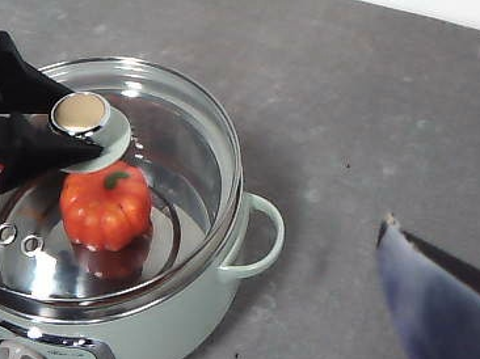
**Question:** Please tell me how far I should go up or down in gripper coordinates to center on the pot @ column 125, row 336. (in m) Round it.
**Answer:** 0.21 metres down

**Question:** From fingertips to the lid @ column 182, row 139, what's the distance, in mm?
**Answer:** 403 millimetres

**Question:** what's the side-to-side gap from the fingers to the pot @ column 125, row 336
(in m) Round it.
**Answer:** 0.03 metres to the left

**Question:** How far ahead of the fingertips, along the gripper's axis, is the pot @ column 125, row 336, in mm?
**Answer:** 210 millimetres

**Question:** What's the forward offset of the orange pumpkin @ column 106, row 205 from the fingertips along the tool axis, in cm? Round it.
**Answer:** 31 centimetres

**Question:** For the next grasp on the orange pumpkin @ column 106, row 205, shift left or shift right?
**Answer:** left

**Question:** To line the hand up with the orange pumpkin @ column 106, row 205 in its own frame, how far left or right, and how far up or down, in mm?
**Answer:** 53 millimetres to the left; 165 millimetres down

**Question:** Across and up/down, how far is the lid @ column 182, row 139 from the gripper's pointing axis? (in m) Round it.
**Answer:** 0.01 metres to the right; 0.14 metres down

